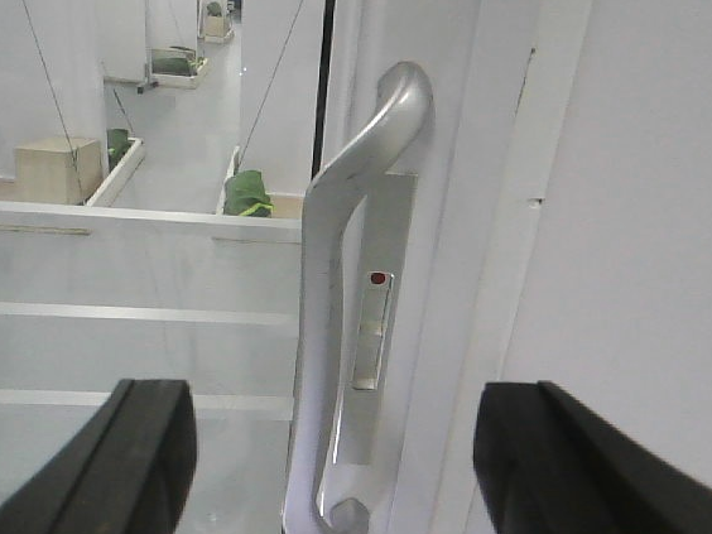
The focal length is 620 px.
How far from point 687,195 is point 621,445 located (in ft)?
0.957

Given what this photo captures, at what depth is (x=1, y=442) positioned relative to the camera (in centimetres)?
42.7

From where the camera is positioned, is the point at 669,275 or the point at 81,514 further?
the point at 669,275

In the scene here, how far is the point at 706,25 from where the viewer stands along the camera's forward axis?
0.316 meters

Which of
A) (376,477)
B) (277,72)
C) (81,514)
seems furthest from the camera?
(376,477)

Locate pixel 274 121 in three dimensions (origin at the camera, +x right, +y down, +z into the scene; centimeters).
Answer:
(-5.3, -9.5, 40.5)

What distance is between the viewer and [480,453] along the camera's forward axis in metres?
0.115

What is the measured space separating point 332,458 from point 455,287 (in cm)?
14.6

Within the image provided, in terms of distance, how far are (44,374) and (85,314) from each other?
0.184 feet

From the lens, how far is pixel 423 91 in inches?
12.26

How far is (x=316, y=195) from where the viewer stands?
29.7 cm

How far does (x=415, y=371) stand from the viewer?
0.407m

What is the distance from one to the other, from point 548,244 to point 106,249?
0.265 metres

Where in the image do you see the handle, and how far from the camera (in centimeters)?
[321, 317], 32.8 centimeters

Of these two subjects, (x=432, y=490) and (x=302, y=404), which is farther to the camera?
(x=432, y=490)

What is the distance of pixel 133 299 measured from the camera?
38.7 centimetres

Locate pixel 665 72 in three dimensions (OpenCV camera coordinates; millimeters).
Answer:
(158, -100, 326)

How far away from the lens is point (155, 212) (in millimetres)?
429
